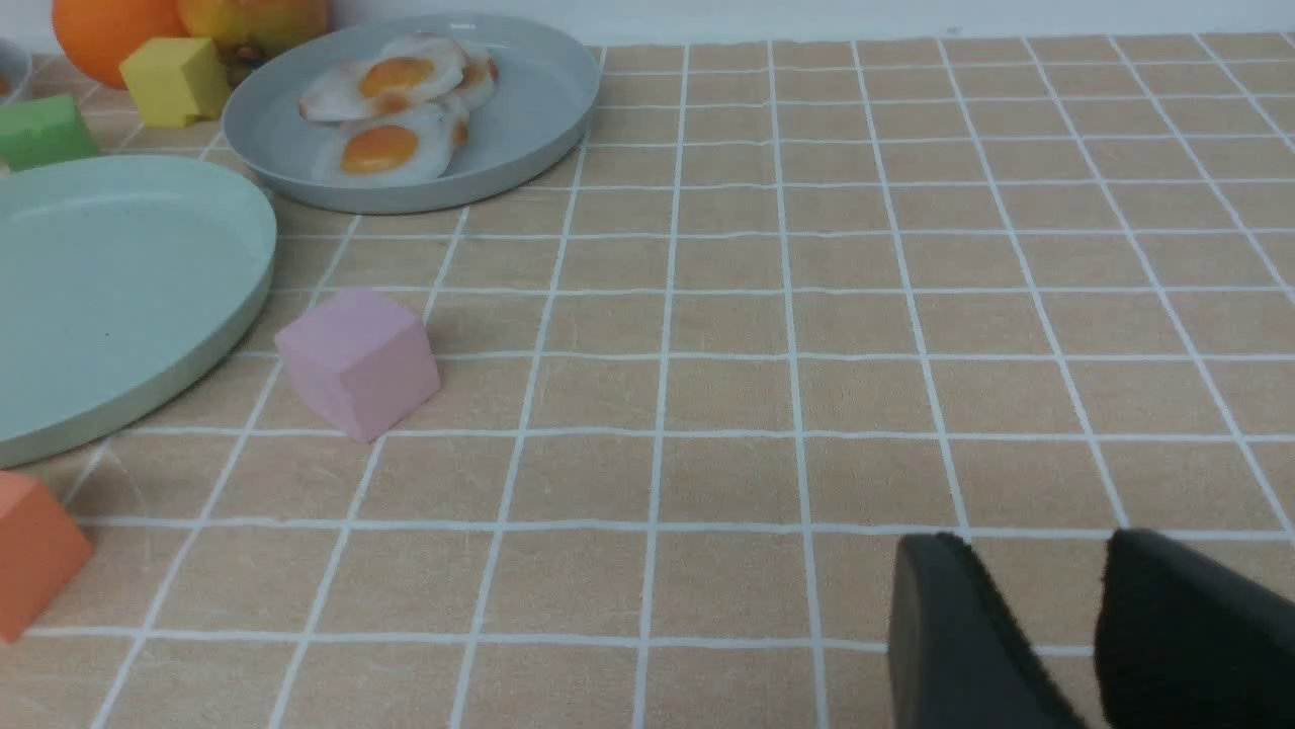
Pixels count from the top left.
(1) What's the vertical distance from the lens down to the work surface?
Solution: 0.228 m
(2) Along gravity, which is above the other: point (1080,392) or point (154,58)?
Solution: point (154,58)
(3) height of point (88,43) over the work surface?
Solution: 0.034 m
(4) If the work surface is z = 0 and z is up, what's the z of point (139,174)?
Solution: 0.017 m
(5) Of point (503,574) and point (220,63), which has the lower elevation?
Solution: point (503,574)
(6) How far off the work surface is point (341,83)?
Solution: 0.016 m
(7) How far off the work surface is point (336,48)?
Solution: 0.018 m
